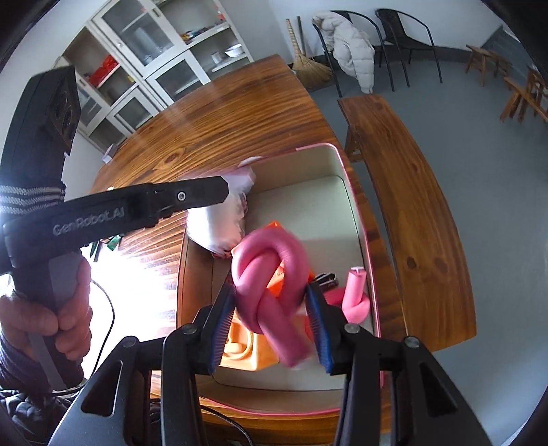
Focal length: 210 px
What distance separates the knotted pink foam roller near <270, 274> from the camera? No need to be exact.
11 cm
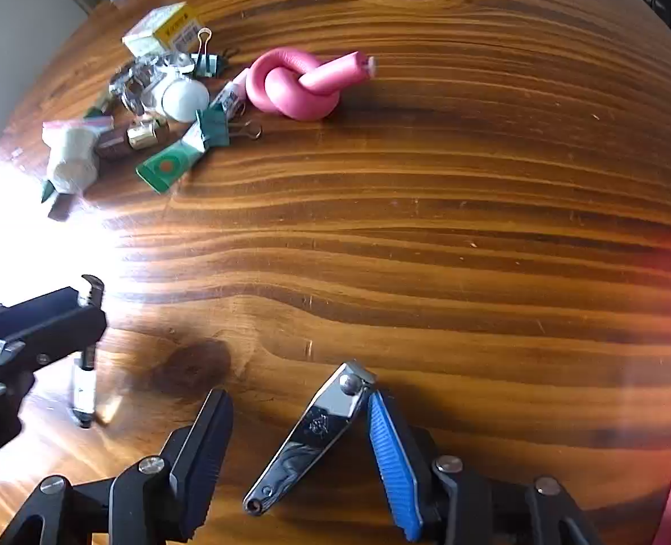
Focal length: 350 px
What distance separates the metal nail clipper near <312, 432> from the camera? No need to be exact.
11 cm
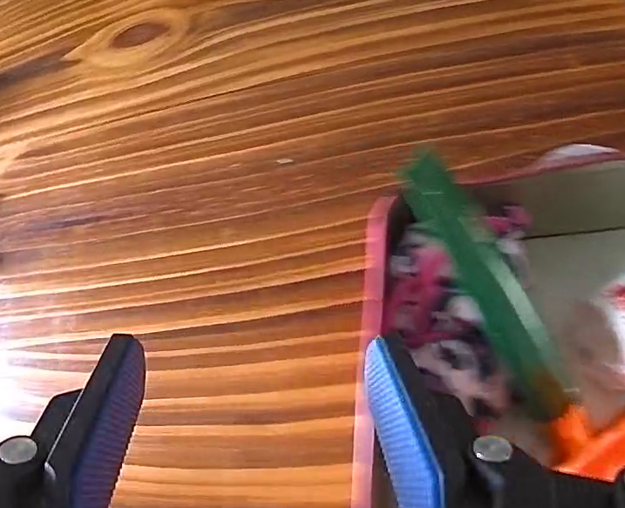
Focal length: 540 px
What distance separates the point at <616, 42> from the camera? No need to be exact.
26 cm
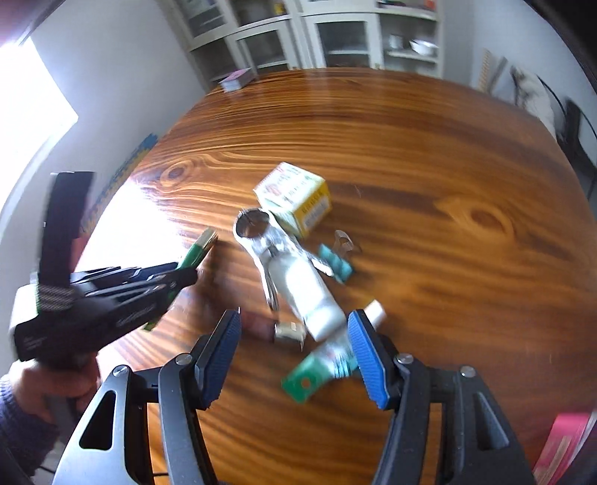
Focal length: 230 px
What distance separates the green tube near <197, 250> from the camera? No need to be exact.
20 cm
